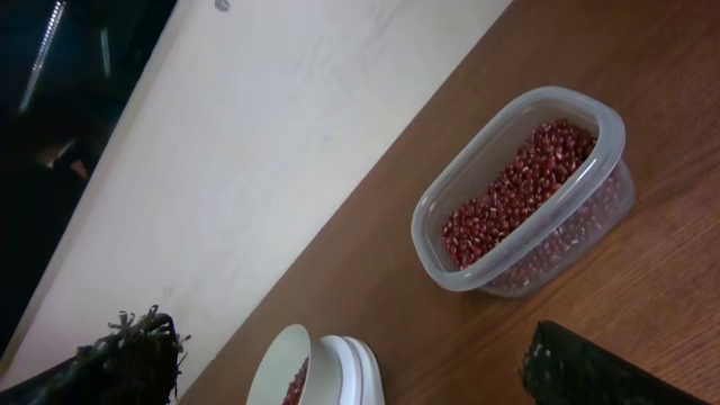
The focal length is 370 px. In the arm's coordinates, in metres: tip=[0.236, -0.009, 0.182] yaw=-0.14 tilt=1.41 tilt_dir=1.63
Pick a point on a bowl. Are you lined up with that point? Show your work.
Bowl: at (282, 360)
Going straight down, the gripper lands: below the image
Error right in the image: about -0.294 m
Error up in the image: about 0.151 m
Image right, in the arm's axes = (cos(yaw), sin(yaw)) = (cos(-0.14), sin(-0.14)) = (0.990, -0.140)
Image up, in the arm's axes = (-sin(yaw), cos(yaw)) = (0.140, 0.990)
Move = error right * image right + error up * image up = -0.294 * (0.990, -0.140) + 0.151 * (0.140, 0.990) = (-0.270, 0.191) m
Target = tip + move = (0.236, -0.009) + (-0.270, 0.191) = (-0.034, 0.182) m
Length of the move = sqrt((-0.270)^2 + 0.191^2) = 0.331 m
Lined up (within 0.02 m)? 0.331 >= 0.02, so no
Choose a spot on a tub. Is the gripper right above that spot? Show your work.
Tub: at (433, 241)
Going straight down, the gripper lands: below the image
Error right in the image: about -0.066 m
Error up in the image: about 0.168 m
Image right, in the arm's axes = (cos(yaw), sin(yaw)) = (cos(-0.14), sin(-0.14)) = (0.990, -0.140)
Image up, in the arm's axes = (-sin(yaw), cos(yaw)) = (0.140, 0.990)
Move = error right * image right + error up * image up = -0.066 * (0.990, -0.140) + 0.168 * (0.140, 0.990) = (-0.042, 0.176) m
Target = tip + move = (0.236, -0.009) + (-0.042, 0.176) = (0.194, 0.167) m
Length of the move = sqrt((-0.042)^2 + 0.176^2) = 0.181 m
Lined up (within 0.02 m)? 0.181 >= 0.02, so no
